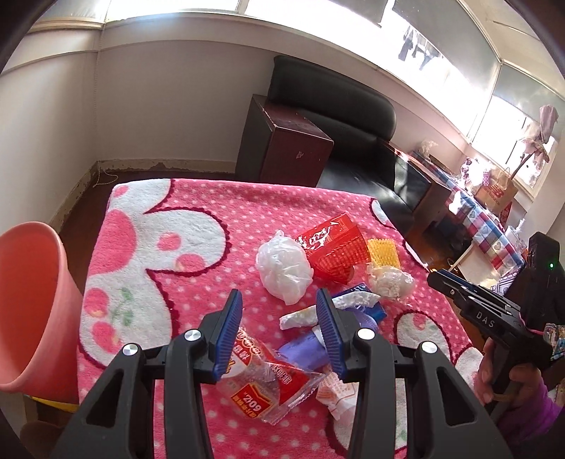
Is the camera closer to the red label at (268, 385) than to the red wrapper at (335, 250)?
Yes

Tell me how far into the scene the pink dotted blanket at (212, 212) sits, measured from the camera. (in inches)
It's about 11.8 inches away.

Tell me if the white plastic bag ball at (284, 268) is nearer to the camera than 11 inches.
Yes

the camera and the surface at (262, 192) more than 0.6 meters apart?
No

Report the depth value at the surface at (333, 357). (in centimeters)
Estimated at 7.7 centimeters.

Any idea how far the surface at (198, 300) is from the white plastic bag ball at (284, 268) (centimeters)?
9.3 centimeters or so.

